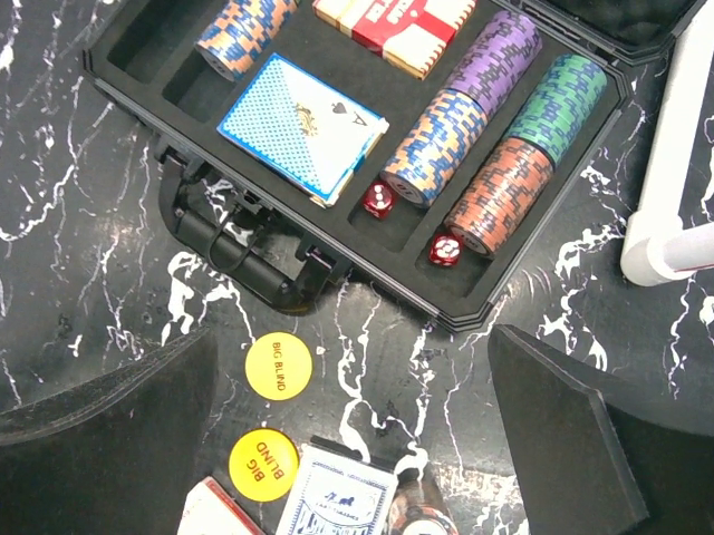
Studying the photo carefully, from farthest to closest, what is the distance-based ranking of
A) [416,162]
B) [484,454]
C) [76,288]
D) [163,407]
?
[76,288] → [484,454] → [416,162] → [163,407]

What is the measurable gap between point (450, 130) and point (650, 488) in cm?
26.2

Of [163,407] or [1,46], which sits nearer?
[163,407]

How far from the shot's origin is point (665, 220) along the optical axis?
0.324 metres

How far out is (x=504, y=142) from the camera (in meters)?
0.309

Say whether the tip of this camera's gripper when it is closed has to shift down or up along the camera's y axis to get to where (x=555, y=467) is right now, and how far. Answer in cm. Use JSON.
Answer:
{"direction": "down", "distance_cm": 2.1}

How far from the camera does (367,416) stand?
34.5cm

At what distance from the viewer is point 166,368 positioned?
10.9 centimetres

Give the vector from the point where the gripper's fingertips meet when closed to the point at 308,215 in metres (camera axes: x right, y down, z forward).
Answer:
(-0.030, -0.054, 0.162)

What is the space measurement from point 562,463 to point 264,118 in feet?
0.907

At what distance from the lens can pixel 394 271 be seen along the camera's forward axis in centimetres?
30.6

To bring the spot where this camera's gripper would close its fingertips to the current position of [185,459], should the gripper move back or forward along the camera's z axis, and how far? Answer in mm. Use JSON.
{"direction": "back", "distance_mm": 29}

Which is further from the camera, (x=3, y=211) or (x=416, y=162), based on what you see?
(x=3, y=211)

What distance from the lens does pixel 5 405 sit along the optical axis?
356 mm

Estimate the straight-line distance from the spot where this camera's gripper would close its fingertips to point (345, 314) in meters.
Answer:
0.208

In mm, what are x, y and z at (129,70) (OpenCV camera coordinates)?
(-168, -145, 357)

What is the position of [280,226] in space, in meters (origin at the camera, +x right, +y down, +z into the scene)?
(-0.058, -0.031, 0.368)

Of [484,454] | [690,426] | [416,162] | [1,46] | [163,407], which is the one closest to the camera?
[690,426]

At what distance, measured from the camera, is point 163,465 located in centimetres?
10.7

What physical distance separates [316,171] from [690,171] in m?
0.284

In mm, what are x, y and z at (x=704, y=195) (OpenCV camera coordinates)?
(261, -54, 359)

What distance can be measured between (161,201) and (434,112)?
0.204 metres

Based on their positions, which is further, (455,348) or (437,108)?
(455,348)

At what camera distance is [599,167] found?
14.37 inches

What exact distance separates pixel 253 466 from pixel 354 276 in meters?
0.153

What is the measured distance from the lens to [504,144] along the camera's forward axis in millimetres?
308

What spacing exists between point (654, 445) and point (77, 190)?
1.365 ft
